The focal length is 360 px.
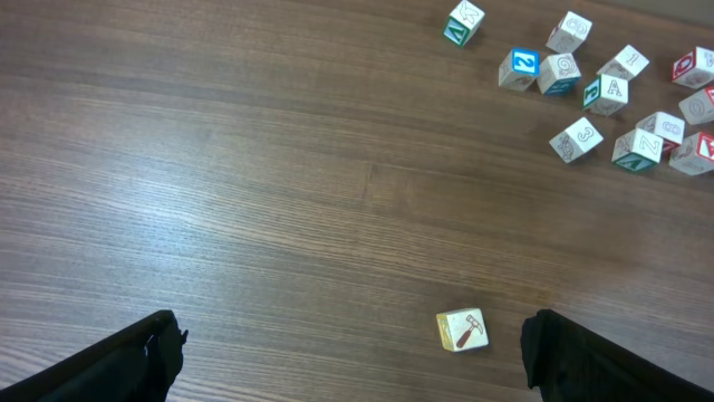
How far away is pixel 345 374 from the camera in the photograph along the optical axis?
0.31 metres

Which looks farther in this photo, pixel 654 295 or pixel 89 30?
pixel 89 30

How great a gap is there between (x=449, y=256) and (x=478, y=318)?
0.06 meters

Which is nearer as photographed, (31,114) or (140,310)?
(140,310)

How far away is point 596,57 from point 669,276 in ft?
0.85

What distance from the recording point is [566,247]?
1.172 ft

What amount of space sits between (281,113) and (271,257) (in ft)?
0.48

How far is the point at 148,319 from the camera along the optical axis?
0.09 metres

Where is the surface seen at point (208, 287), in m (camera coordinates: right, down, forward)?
(-0.131, 0.075, 0.316)

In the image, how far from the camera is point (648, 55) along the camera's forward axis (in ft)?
1.44

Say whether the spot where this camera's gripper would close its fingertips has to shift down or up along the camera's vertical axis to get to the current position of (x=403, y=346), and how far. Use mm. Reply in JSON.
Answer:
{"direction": "down", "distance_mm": 94}

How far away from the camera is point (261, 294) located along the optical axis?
1.046 feet

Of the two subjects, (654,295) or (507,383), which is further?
(654,295)

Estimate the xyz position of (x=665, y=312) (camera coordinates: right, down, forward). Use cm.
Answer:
(29.8, 10.7, 34.7)

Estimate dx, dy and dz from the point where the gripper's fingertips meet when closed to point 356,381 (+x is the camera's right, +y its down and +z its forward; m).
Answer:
(0.000, 0.119, 0.211)

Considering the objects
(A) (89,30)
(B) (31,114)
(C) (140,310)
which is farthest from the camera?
(A) (89,30)

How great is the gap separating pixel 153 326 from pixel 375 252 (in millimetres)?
263

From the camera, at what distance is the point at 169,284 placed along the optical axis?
31.4 centimetres

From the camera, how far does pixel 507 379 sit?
0.32m

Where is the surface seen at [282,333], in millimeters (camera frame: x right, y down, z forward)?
(-65, 113, 311)

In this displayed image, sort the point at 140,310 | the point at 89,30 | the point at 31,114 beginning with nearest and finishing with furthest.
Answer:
the point at 140,310, the point at 31,114, the point at 89,30

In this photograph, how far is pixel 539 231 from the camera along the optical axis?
0.36 m

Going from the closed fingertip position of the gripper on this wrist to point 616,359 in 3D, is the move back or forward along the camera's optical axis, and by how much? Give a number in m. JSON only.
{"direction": "back", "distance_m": 0.028}

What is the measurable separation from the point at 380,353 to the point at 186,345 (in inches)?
6.46

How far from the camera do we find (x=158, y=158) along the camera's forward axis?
346 mm

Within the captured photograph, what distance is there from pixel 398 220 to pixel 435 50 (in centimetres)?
20.6

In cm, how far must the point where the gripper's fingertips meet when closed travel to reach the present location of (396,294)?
24.2
